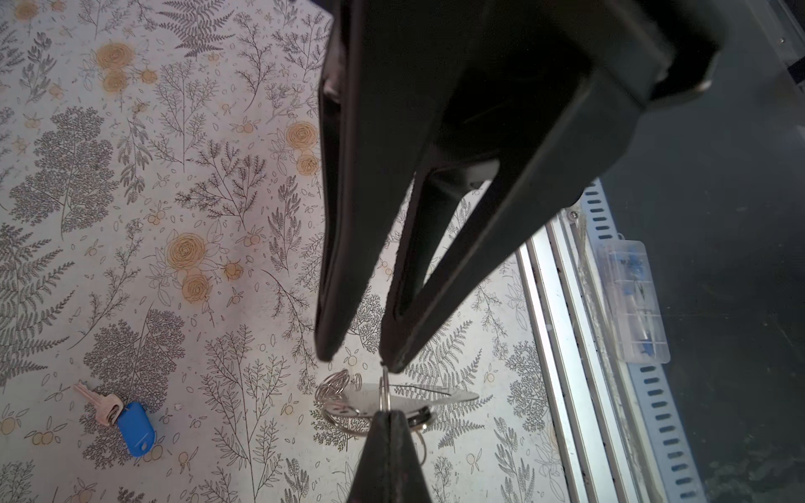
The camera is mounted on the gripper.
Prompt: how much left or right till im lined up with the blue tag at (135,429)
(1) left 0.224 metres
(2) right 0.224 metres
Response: 1

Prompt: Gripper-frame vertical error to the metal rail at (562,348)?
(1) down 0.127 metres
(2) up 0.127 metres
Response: 1

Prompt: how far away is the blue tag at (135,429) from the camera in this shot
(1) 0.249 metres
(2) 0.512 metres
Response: 1

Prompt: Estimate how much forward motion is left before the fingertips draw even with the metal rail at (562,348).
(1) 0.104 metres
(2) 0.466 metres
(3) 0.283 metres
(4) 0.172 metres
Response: 4

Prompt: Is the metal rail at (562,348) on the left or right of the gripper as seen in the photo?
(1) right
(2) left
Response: 1

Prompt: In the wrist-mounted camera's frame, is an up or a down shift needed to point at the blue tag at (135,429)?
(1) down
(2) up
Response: 1

